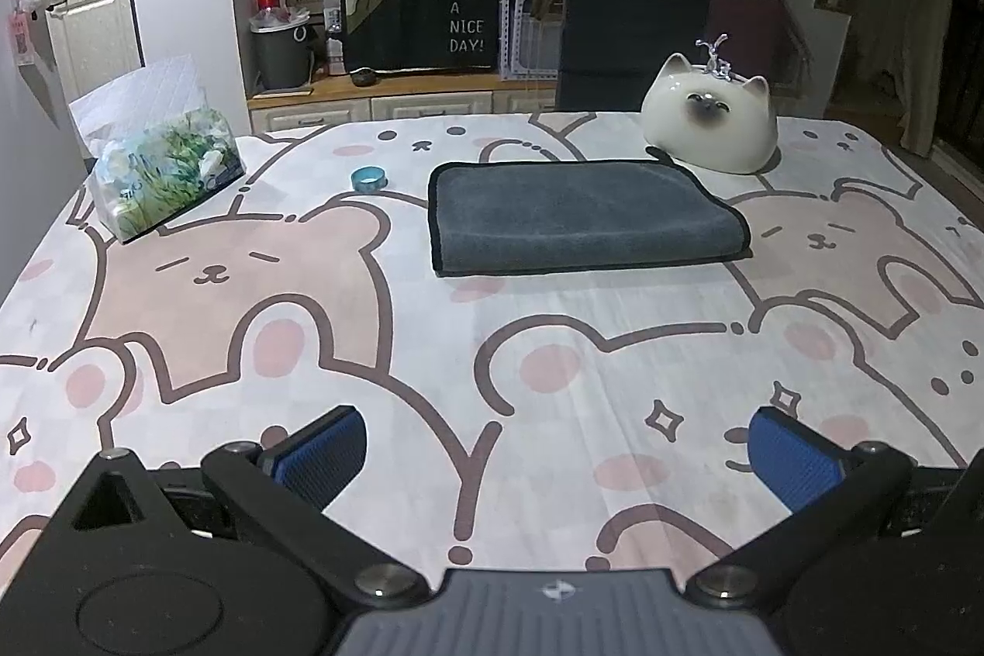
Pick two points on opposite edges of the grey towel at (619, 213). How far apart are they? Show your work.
Physical span ≈ 29.8 cm
Opposite edges: (430, 220), (735, 210)
Span in pixels = √((735 - 430)² + (220 - 210)²) = 305 px
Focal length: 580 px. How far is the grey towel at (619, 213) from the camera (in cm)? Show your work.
Depth = focal length · physical span / span in pixels = 580 · 29.8 / 305 = 56.7 cm
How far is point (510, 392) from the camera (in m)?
0.408
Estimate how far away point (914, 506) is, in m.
0.084
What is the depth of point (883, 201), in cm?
68.0
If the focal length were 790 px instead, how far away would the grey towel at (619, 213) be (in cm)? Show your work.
Depth = focal length · physical span / span in pixels = 790 · 29.8 / 305 = 77.2 cm
